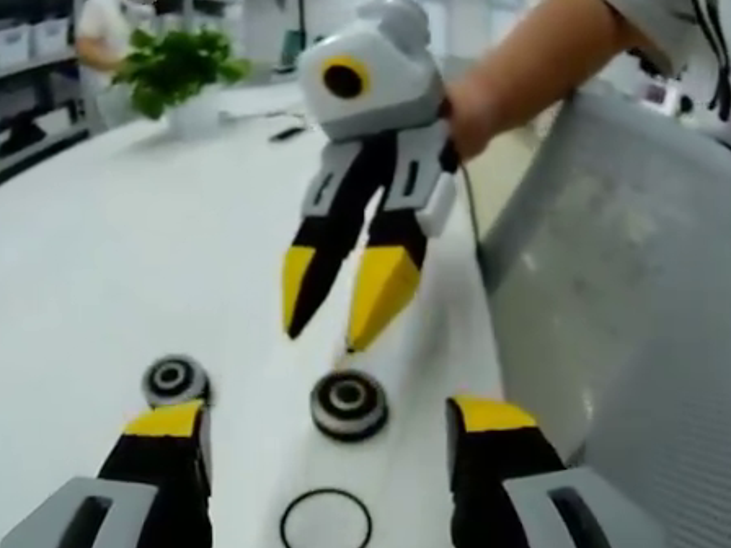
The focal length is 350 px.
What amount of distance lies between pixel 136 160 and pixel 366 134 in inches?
25.84

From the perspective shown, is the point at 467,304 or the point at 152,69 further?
the point at 152,69

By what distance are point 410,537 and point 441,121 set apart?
219 mm

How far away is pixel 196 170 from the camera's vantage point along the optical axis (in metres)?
0.521

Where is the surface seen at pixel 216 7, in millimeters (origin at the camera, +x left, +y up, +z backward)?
(1691, 3174, -2947)

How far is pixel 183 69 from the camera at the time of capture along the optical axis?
60.6 centimetres

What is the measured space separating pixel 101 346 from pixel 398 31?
298 mm

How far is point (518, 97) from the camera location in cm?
24.7

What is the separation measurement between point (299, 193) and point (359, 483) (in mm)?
364

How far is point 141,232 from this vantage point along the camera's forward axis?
1.145 feet

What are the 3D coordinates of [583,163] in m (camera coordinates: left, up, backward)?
(-0.184, 0.085, -0.238)

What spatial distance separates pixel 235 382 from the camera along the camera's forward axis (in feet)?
0.665

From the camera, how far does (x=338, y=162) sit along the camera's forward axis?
0.209 m

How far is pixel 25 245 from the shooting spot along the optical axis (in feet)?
1.029

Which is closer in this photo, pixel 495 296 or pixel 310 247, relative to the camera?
pixel 310 247

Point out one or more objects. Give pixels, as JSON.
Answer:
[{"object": "thin black ring", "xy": [328, 525]}]

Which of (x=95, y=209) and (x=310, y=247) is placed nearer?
(x=310, y=247)

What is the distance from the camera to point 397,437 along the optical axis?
0.180 metres
